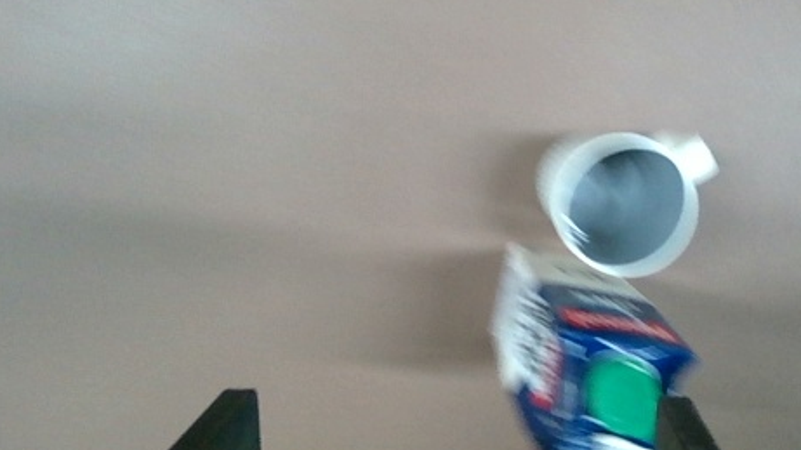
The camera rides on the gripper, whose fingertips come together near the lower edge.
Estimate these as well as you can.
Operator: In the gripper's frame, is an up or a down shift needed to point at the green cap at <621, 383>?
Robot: down
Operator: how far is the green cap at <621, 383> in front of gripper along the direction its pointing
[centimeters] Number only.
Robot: 13
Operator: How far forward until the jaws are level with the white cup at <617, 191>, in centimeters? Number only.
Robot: 33
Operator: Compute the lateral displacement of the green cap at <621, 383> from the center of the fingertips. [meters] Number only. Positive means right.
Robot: 0.06
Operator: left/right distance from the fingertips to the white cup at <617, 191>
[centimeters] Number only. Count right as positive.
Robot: 10
